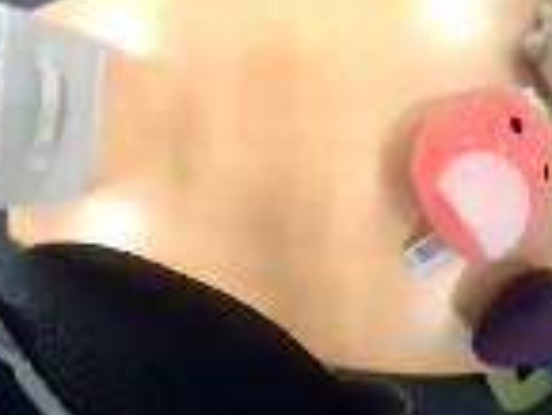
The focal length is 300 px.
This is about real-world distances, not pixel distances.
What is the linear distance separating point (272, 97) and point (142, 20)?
190 millimetres

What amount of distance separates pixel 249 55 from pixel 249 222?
0.175m

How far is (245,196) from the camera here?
32.5cm

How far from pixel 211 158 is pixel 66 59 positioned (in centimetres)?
21.4

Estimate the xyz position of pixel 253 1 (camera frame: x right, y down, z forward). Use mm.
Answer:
(-6, -210, 272)

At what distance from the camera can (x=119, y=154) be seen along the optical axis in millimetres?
337

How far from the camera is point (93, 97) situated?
31.4cm

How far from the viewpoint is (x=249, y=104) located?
301mm

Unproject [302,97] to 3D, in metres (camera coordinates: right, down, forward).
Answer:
(0.031, -0.104, 0.293)

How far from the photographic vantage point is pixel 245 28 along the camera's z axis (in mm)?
281

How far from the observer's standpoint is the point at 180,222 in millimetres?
344

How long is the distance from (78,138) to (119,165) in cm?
6.6

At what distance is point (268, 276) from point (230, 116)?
17.6 cm

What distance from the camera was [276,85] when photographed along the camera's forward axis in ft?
0.962

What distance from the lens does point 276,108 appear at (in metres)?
0.299

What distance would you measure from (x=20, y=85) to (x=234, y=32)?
0.798 ft

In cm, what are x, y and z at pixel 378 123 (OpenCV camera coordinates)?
(10.0, -7.0, 29.0)

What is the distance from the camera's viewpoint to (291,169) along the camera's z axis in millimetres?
312
